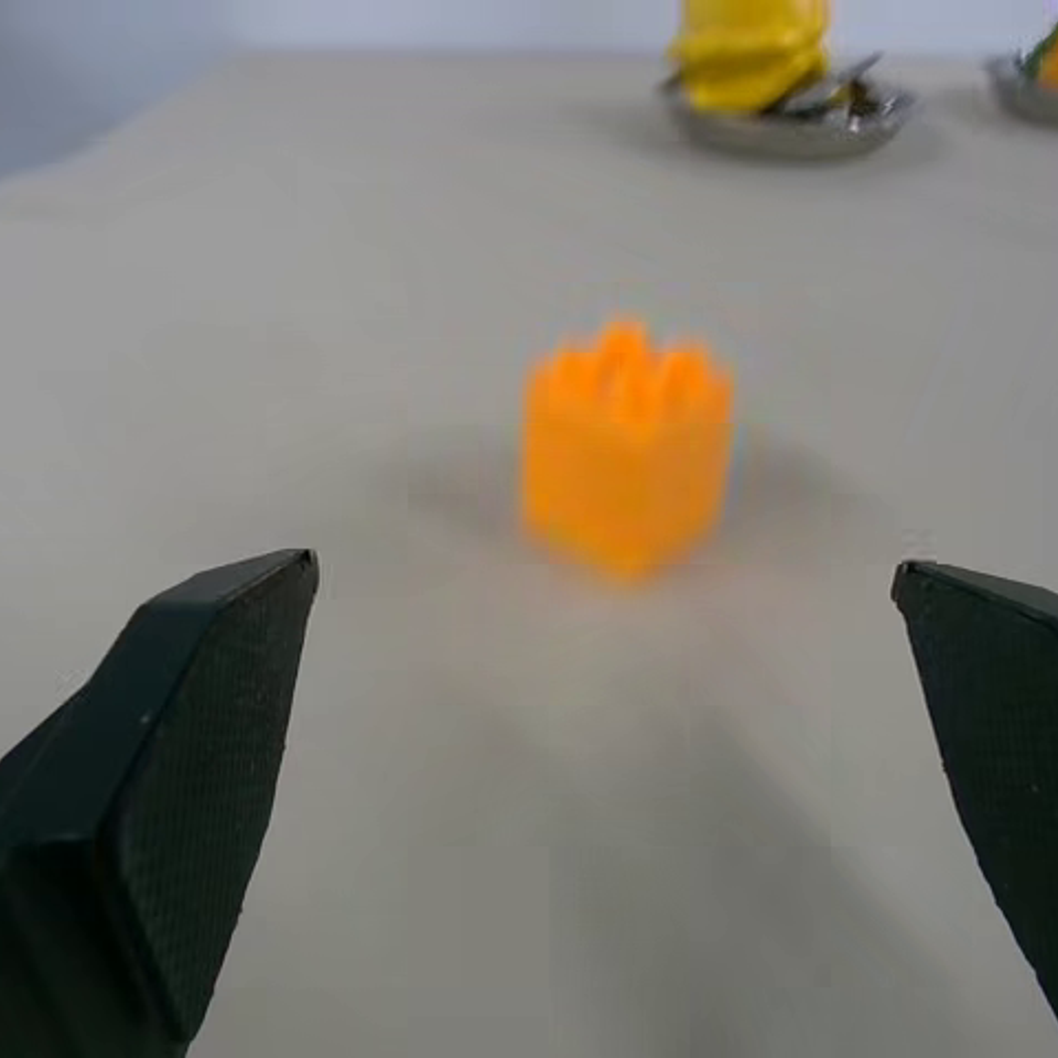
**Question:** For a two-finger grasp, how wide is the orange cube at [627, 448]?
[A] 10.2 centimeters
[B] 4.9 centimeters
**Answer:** [B]

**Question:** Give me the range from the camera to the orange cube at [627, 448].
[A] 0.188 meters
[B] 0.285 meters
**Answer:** [A]

